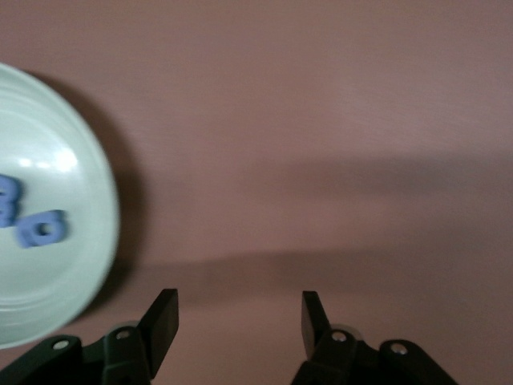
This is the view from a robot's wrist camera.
### In this wrist-cam shot, is the pale green plate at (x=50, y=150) on the left or the right side of the fingers?
left

### Is the pale green plate still farther away than 10 centimeters along the line the tool tip is pointing?
no

### Robot, how far up or down in your own frame do you need to shift to line up with the pale green plate in cm?
up by 9.0 centimeters

